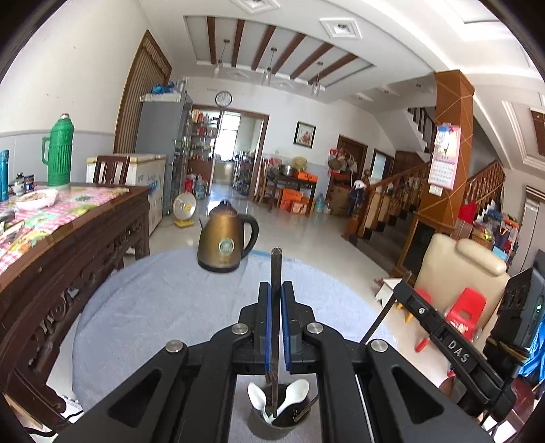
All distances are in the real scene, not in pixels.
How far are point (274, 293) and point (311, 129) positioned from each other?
5.10m

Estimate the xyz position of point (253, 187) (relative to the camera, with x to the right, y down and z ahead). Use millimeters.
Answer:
(-430, -1080, 4726)

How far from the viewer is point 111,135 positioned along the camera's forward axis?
1622 mm

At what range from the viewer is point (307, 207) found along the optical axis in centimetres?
442.5

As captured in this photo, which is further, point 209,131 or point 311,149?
point 311,149

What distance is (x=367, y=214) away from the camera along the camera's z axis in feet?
10.19

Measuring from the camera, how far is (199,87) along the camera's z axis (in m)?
3.55

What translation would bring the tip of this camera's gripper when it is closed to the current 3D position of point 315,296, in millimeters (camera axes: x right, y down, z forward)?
(142, 169, 522)

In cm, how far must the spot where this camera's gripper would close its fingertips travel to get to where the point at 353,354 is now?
7.4

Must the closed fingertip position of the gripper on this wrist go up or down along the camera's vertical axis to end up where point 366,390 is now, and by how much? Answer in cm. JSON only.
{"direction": "down", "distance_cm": 2.1}

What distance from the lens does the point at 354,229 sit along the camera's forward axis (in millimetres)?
3267

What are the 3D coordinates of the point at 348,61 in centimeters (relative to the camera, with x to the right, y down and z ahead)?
(109.9, -248.2, 209.5)

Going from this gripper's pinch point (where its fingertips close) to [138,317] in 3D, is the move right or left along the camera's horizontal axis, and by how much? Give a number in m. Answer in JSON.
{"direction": "left", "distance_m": 0.323}

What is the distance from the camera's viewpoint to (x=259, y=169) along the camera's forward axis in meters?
4.59

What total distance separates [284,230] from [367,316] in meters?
2.63

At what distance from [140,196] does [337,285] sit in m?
0.87

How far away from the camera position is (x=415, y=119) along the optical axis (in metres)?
3.63

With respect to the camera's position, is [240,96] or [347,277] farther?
[240,96]

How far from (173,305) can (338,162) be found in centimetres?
513.2

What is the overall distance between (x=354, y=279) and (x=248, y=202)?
2.92 metres

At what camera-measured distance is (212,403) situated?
0.04m

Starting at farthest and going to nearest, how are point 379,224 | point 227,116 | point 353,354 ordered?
point 227,116 > point 379,224 > point 353,354

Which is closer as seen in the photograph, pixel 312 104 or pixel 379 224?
pixel 379 224

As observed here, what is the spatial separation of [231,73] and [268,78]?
1.35 metres

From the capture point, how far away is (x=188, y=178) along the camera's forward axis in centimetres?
391.7

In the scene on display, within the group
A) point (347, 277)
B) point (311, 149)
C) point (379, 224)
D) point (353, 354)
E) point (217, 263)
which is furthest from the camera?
point (311, 149)

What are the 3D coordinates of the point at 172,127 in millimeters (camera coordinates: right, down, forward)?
(-1330, -1435, 2317)
